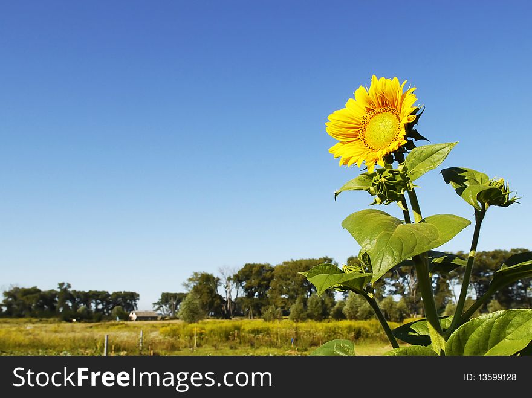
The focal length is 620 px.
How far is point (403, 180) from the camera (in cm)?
86.3
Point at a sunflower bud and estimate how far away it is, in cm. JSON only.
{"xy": [389, 185], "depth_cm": 86.5}
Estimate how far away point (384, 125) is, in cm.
96.1
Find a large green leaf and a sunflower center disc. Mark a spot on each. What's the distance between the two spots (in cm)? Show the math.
Large green leaf: at (398, 237), depth ≈ 78.7 cm
Sunflower center disc: at (380, 128), depth ≈ 95.9 cm
Difference across the image ≈ 15.8 cm
Depth difference = 95.9 − 78.7 = 17.2 cm
Total distance = √(difference across the image² + depth difference²) = √(15.8² + 17.2²) = 23.4 cm
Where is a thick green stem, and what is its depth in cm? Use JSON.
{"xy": [425, 273], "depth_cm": 89.0}
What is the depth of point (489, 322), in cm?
86.9
